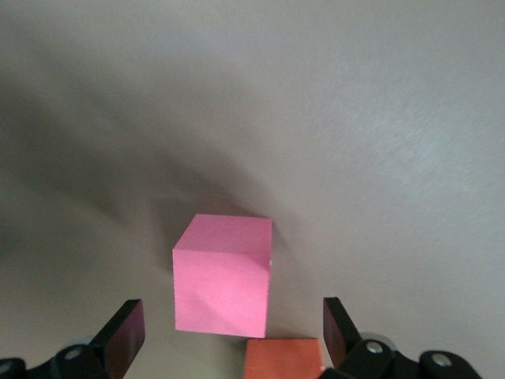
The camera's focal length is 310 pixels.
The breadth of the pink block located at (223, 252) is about 0.06 m.
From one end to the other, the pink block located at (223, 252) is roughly 0.08 m.
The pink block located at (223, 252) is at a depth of 0.17 m.
